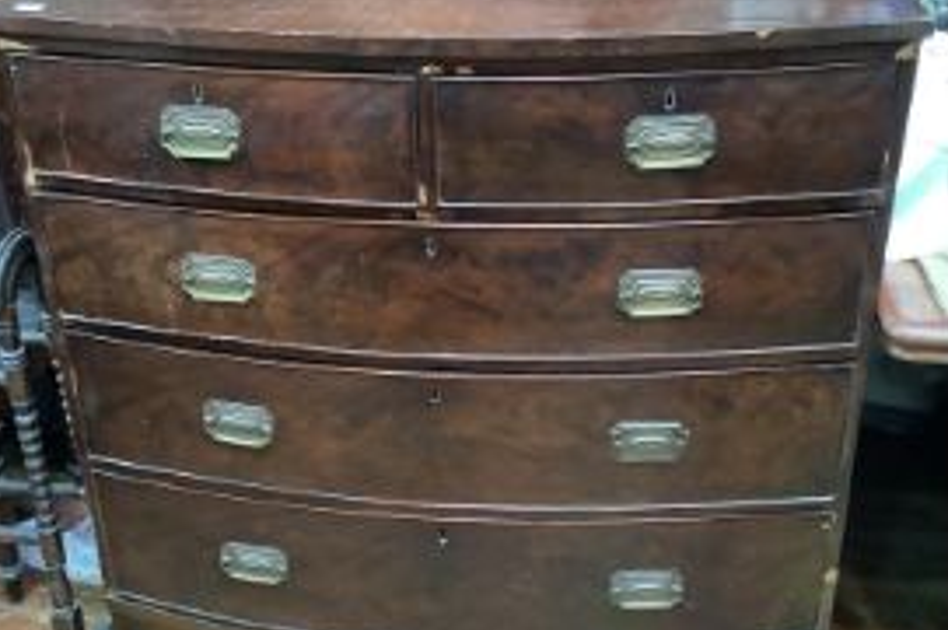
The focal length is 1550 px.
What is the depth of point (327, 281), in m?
1.83
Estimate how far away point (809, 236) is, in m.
1.76
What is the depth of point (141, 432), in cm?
200.5
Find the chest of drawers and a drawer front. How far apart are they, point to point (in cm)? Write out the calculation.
Chest of drawers: pixel (467, 302), depth ~ 180.8 cm
Drawer front: pixel (463, 281), depth ~ 179.7 cm
Gap across the image ~ 2.5 cm
Depth gap = 180.8 - 179.7 = 1.1 cm
Straight-line distance = sqrt(gap across the image**2 + depth gap**2) = sqrt(2.5**2 + 1.1**2) = 2.7 cm
